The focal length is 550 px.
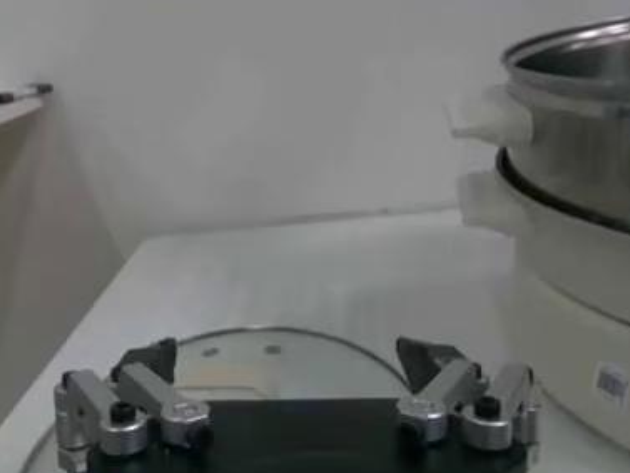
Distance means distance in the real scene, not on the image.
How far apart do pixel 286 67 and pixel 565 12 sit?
30.6cm

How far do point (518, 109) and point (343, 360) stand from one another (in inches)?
8.95

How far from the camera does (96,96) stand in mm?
667

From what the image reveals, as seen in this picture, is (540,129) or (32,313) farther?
(32,313)

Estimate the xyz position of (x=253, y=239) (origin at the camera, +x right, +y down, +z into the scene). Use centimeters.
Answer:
(-7.9, 0.4, 68.6)

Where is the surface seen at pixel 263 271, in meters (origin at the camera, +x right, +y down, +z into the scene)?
(-0.058, 0.039, 0.608)

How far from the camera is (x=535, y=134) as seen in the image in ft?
1.073

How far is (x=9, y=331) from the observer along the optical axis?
81.7cm

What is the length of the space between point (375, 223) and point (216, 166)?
0.213m

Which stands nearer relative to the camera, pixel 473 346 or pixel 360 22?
pixel 473 346

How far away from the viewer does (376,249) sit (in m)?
0.624

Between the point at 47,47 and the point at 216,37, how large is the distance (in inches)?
8.53

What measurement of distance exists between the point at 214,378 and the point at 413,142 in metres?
0.387

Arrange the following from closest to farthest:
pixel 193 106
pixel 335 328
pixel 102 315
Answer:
pixel 335 328, pixel 102 315, pixel 193 106

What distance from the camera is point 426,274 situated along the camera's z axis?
562 mm

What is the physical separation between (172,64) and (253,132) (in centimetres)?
12.8

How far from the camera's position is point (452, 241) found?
620 millimetres

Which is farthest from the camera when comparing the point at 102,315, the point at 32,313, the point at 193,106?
the point at 32,313

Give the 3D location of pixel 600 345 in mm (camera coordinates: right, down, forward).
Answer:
(159, 60, 325)

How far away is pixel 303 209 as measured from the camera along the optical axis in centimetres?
71.7

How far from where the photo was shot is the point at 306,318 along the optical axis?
515mm

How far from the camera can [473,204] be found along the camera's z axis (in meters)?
0.383

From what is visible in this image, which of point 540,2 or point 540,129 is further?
point 540,2
